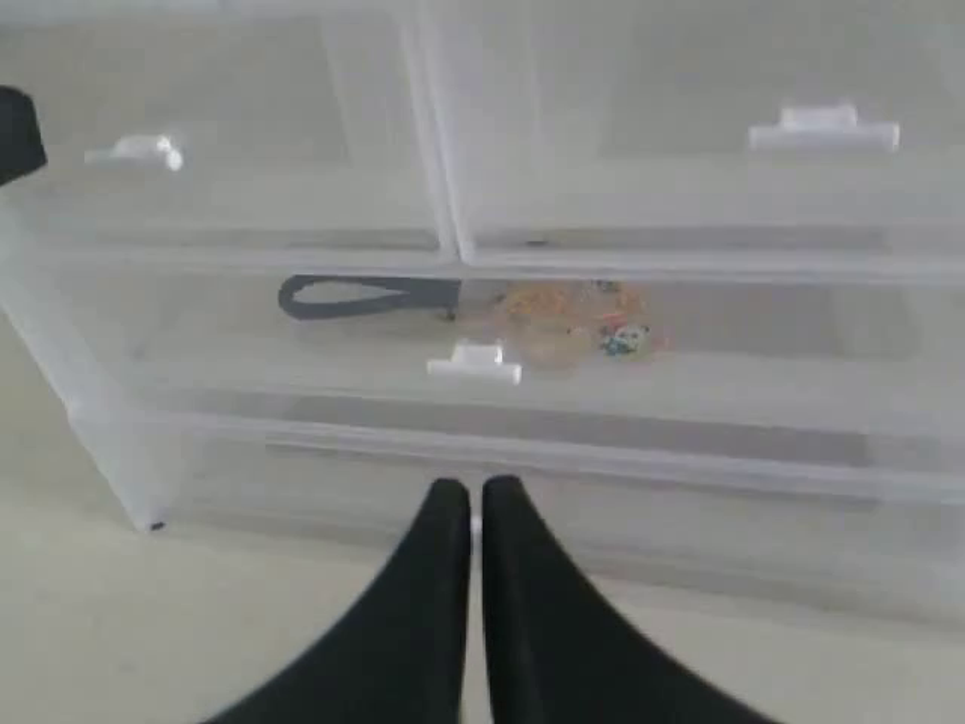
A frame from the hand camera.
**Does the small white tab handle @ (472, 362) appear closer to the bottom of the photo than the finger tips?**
no

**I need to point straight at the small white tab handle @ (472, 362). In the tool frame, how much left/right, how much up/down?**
0.001 meters to the left, then 0.027 meters down

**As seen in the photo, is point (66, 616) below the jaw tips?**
yes

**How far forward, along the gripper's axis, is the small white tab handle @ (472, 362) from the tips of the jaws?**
0.132 meters

